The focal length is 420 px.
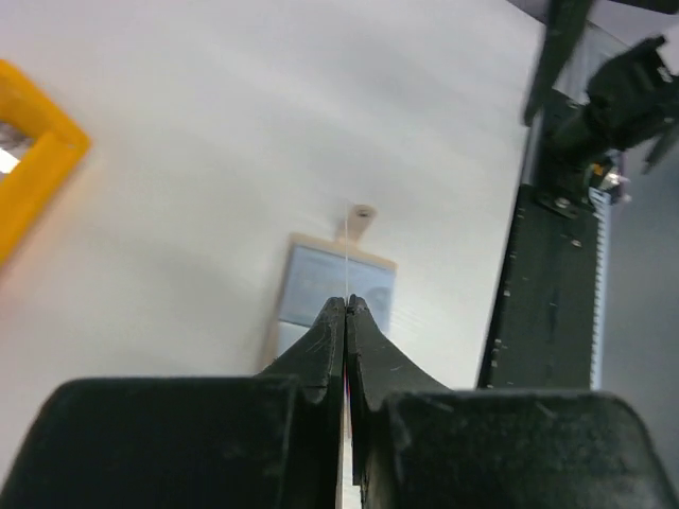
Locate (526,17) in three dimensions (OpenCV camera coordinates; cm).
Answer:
(28.0, -36.6, 63.1)

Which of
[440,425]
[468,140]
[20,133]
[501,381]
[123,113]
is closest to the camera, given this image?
[440,425]

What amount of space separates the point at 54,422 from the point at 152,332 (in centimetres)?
30.8

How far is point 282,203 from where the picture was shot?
38.5cm

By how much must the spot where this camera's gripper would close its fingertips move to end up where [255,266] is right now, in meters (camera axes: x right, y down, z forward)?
(-0.078, -0.009, 0.206)

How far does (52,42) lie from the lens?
1.192 ft

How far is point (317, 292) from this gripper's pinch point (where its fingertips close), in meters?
0.206

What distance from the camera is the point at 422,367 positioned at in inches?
14.77

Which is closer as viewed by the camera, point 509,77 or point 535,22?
point 509,77

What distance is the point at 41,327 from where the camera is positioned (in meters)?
0.289

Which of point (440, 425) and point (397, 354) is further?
point (397, 354)

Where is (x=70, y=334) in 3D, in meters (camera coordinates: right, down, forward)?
(-0.196, 0.057, 0.293)

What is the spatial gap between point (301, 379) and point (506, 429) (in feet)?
0.168

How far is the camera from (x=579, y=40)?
0.716 ft

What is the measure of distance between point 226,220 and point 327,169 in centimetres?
11.5

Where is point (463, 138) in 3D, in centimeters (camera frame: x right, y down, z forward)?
(14.1, -14.0, 49.4)

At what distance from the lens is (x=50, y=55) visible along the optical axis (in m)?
0.359

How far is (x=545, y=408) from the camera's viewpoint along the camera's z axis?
33 mm

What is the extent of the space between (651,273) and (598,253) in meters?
0.088

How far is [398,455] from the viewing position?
3.1cm

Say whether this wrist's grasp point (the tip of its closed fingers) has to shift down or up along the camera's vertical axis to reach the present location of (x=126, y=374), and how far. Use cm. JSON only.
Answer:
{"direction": "down", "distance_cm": 6.7}

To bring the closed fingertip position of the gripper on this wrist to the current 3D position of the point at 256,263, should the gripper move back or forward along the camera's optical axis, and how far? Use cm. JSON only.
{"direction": "forward", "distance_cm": 20.7}

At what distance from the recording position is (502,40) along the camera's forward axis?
588 millimetres

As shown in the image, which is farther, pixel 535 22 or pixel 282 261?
pixel 535 22

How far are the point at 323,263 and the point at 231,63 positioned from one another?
0.232m

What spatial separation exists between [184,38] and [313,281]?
280 mm

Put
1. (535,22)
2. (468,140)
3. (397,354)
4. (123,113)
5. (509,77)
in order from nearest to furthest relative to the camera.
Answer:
(397,354)
(123,113)
(468,140)
(509,77)
(535,22)
